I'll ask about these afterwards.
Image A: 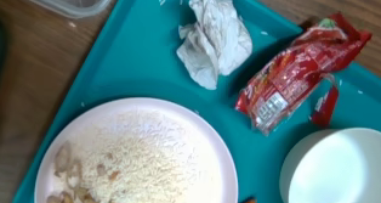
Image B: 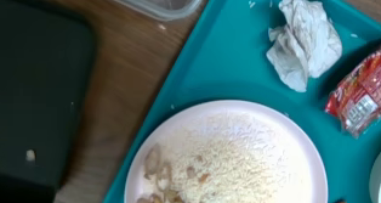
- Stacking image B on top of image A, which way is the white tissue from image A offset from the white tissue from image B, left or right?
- Left.
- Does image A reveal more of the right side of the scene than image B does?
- Yes.
